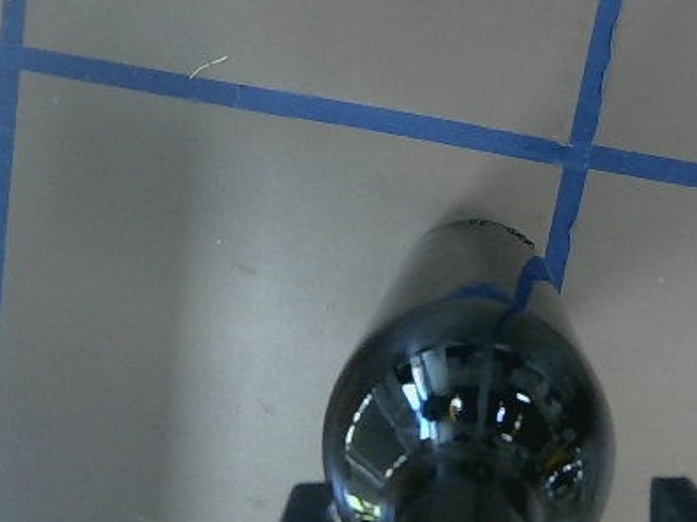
distance the surface at (221,360) and the surface at (320,66)
Answer in m. Reply in plain English.
Straight-line distance, the surface at (221,360) to the surface at (320,66): 0.137 meters.
Measure the straight-line distance from the surface at (599,297) to the surface at (67,14). Answer in m. Answer in a sentence.
The direct distance between the surface at (599,297) and the surface at (67,14) works out to 0.251 meters.
Guess how far the surface at (320,66) is from the lens. Answer in m. Answer in a sentence.
The z-distance from the camera to the surface at (320,66) is 0.334 meters.
depth from camera for the surface at (221,360)
Answer in m. Answer in a sentence.
Along the camera's viewing axis, the surface at (221,360) is 0.372 meters out.
Relative to the camera, is the surface at (67,14) farther off than the surface at (369,362)? (Y/N)
Y.
Tell me the distance between the surface at (539,253) and the surface at (385,205). Answer in m. Answer in a sentence.
As the crow flies, the surface at (539,253) to the surface at (385,205) is 0.067 meters.
How far back from the lens is the surface at (385,205)? Answer in m. Tell me briefly.
The depth of the surface at (385,205) is 0.343 meters.
Checking: how far is the surface at (539,253) from my camera right now? Answer in m. Answer in a sentence.
In this image, the depth of the surface at (539,253) is roughly 0.334 meters.
